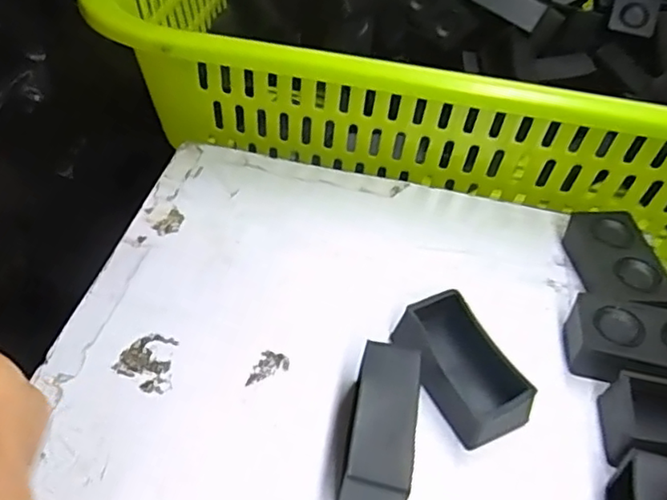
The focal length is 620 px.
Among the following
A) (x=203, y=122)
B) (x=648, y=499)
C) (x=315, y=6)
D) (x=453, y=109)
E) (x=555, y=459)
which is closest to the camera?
(x=648, y=499)

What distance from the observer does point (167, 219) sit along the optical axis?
23.8cm

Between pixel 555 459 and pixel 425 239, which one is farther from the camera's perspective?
pixel 425 239

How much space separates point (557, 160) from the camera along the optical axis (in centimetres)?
25.8

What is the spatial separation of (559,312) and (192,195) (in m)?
0.14

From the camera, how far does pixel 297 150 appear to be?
0.926 feet

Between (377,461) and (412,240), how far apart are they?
105 mm

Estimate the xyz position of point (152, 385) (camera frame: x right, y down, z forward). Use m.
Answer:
(-0.055, 0.041, 0.189)

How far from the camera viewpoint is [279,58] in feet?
0.73

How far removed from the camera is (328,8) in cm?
32.5

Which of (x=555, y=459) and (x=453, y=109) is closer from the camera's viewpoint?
(x=555, y=459)

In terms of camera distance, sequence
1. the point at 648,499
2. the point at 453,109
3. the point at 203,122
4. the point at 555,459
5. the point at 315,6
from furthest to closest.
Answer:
the point at 315,6, the point at 203,122, the point at 453,109, the point at 555,459, the point at 648,499

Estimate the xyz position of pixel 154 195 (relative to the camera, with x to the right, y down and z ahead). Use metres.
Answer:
(-0.073, -0.022, 0.246)

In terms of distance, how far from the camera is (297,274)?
225 millimetres

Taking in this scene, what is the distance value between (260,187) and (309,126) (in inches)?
1.42

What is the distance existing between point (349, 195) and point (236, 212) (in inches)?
1.94

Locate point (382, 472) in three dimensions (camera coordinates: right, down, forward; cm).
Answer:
(1.1, 5.3, 15.7)

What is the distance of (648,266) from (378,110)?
0.369 ft

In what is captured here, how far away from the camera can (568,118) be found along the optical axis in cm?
22.1

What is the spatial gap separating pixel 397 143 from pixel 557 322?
96mm

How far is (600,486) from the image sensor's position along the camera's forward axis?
0.19 meters

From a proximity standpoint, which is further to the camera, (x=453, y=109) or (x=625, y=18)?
(x=625, y=18)

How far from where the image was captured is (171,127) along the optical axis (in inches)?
11.78
